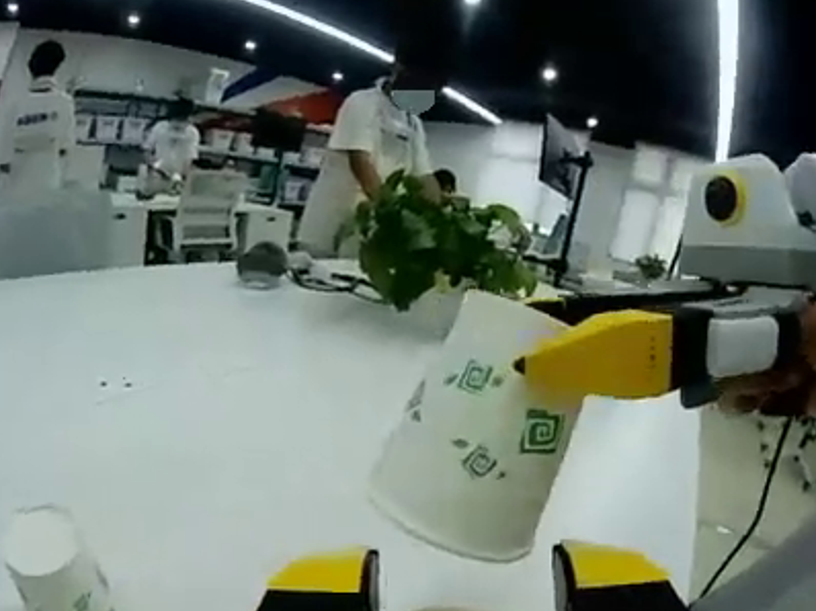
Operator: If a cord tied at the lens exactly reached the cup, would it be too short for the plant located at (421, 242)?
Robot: yes
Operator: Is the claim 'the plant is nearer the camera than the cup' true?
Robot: no
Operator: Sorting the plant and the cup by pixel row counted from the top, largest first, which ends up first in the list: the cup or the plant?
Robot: the cup
